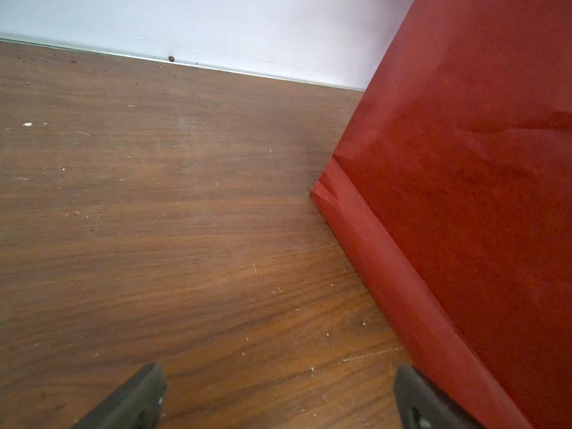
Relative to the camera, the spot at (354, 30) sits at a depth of 449 millimetres.
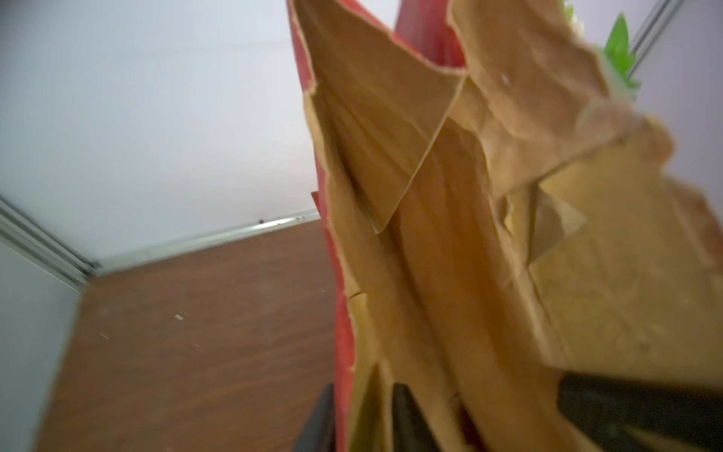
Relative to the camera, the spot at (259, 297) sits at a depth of 436 millimetres.
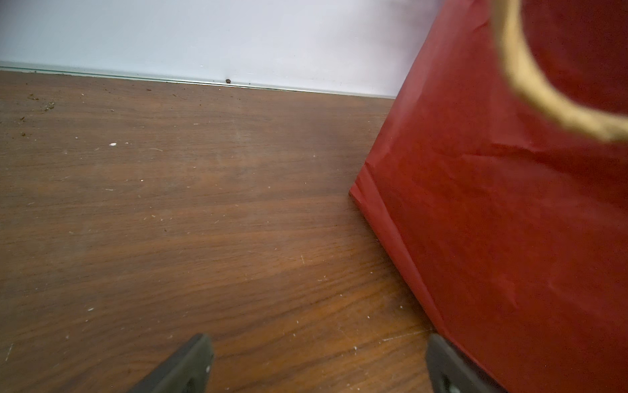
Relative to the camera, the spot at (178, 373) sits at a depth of 69 millimetres.
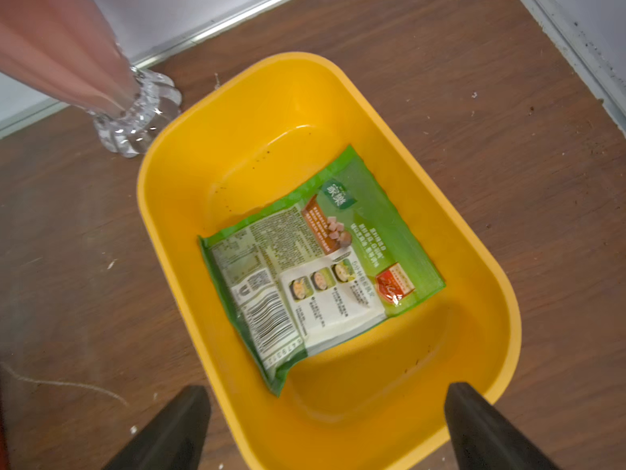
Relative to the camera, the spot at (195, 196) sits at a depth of 249 millimetres.
